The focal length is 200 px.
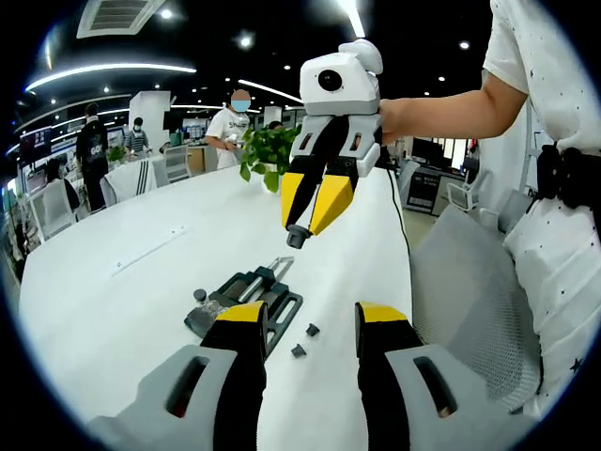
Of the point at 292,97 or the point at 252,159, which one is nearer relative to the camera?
the point at 252,159

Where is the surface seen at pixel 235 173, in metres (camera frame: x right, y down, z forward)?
(-0.470, -0.293, 1.180)

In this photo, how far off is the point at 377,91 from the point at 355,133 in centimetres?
5.9

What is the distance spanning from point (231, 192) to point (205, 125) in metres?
5.57

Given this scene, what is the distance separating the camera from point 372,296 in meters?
0.33

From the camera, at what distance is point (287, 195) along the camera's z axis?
170 mm

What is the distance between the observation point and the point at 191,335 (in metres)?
0.22

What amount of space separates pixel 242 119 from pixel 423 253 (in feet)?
5.12

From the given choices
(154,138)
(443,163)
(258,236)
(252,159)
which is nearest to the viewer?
(258,236)

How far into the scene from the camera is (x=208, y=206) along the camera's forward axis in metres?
0.67

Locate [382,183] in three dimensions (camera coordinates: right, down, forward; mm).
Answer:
(449, -221, 1157)

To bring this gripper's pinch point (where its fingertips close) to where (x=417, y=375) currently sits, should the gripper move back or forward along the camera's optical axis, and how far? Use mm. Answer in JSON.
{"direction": "back", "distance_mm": 71}

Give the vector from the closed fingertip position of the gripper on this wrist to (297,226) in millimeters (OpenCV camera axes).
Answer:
(-13, -53, 42)

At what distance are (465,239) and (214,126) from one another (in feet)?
5.23

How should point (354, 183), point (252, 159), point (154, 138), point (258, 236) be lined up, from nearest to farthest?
point (354, 183) < point (258, 236) < point (252, 159) < point (154, 138)

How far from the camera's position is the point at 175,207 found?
2.104 ft

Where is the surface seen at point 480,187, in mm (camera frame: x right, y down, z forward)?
(2169, -408, 1821)

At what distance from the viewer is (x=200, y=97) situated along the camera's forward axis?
4.20 meters

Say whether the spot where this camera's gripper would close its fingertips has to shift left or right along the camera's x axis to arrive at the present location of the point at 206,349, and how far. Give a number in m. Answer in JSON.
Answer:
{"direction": "left", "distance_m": 0.044}

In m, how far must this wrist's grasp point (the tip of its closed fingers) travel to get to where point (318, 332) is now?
0.18

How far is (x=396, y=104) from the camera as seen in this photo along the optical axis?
207 mm

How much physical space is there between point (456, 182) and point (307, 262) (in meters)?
3.02

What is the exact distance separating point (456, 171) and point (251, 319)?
3486 millimetres

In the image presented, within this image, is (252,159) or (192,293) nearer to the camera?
(192,293)

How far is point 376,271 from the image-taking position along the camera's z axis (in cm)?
39.8

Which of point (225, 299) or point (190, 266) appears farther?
point (190, 266)

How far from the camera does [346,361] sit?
213 mm
